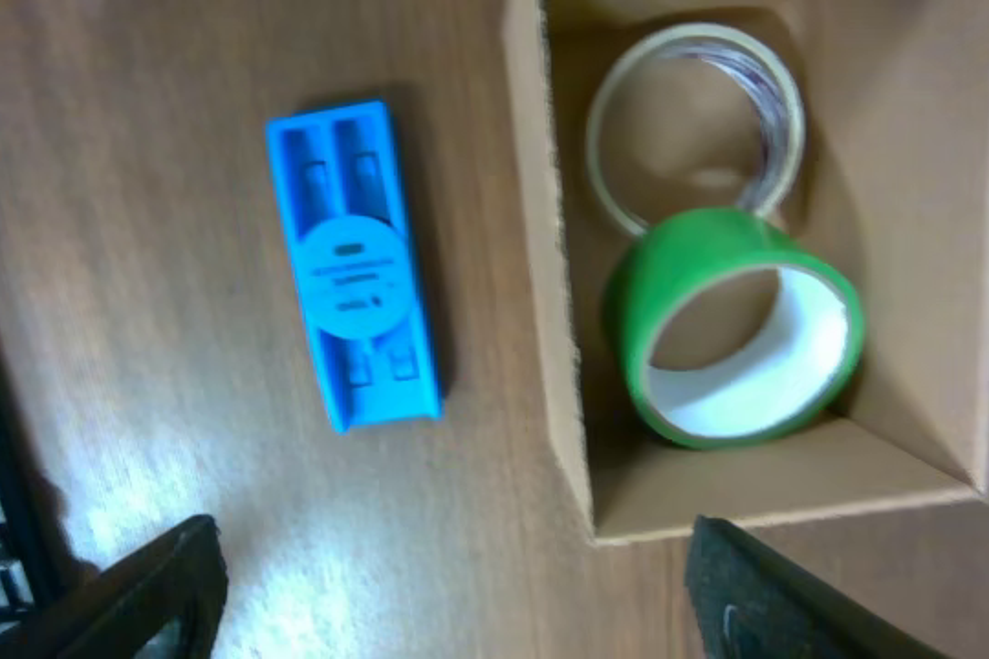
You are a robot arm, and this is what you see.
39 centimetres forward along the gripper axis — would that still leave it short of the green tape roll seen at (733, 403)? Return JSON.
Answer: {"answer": false}
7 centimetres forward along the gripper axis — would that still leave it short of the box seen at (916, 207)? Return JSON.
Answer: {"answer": true}
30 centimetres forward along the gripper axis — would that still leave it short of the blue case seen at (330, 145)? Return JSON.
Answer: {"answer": false}
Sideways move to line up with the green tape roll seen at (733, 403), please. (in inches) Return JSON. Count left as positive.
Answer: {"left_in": -4.7}
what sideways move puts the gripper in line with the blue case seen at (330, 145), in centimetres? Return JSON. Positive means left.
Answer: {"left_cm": 5.9}
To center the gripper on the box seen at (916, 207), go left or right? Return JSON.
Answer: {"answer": "right"}
